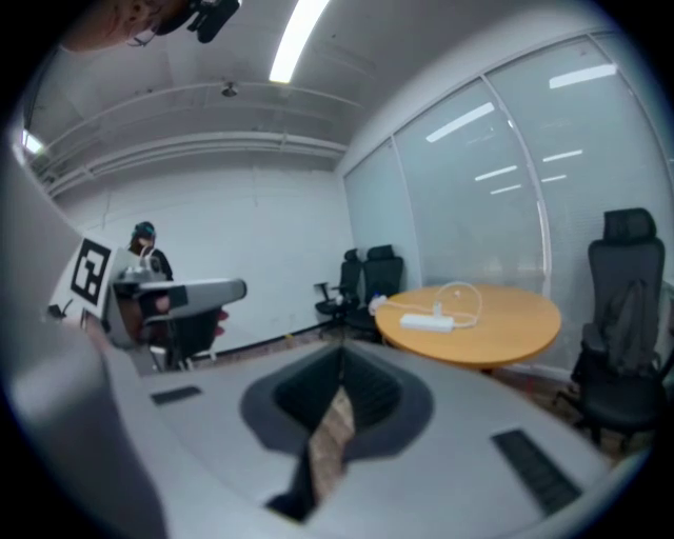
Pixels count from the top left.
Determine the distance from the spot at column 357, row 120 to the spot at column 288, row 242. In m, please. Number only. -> 2.01
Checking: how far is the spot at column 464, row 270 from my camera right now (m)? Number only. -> 1.12
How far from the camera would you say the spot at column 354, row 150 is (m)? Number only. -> 1.97
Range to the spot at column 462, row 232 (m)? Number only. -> 1.08
